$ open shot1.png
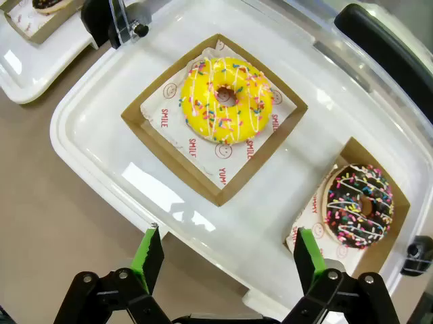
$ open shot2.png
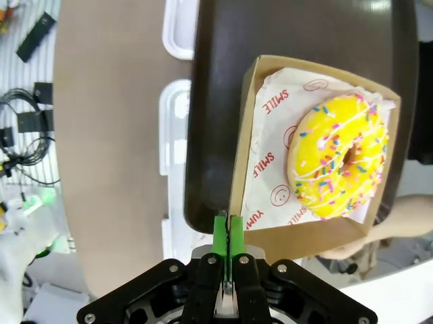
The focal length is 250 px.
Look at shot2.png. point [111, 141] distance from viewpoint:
459 mm.
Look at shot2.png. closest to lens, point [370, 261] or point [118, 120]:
Point [118, 120].
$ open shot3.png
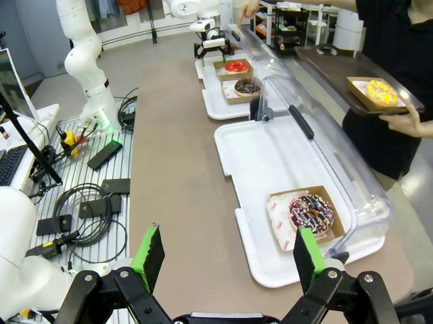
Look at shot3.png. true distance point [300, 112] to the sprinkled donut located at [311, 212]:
203 mm.
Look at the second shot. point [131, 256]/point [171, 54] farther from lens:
Point [131, 256].
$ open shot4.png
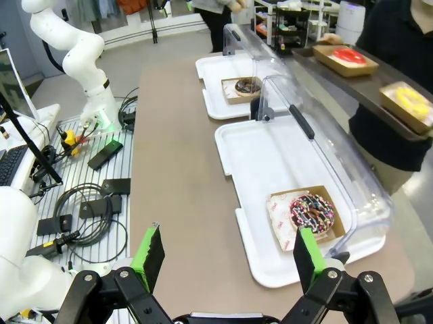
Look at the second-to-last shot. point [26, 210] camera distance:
319 mm.
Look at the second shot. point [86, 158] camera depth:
465 mm.
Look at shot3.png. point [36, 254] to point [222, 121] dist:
725 mm.
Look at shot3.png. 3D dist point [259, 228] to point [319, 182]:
193 mm.
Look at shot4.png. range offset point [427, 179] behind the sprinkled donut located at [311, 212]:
1111 mm.
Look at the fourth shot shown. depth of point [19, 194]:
317 mm.
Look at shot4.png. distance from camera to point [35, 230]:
668 mm.
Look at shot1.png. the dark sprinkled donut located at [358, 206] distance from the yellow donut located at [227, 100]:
177 mm.
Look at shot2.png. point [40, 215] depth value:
581 mm.
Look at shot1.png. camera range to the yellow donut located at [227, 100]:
246 mm.
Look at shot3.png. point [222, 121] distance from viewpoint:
747 mm.
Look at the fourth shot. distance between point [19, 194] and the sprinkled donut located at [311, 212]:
550 mm.
